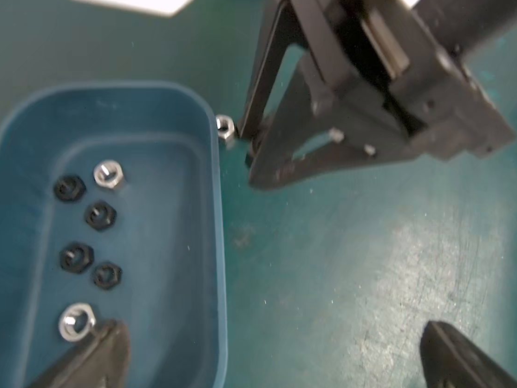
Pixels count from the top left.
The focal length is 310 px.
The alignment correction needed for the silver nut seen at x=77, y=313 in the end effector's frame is 11.0 centimetres to the left and 6.0 centimetres down.
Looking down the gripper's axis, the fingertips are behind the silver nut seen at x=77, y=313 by 5.7 centimetres.
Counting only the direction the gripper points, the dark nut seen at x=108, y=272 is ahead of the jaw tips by 7.5 centimetres.
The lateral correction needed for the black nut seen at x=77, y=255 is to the left.
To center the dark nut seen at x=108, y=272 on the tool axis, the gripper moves 9.9 centimetres to the left and 5.0 centimetres down.
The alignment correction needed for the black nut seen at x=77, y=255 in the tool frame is 11.9 centimetres to the left and 4.3 centimetres down.
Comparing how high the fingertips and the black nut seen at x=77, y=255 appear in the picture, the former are lower.
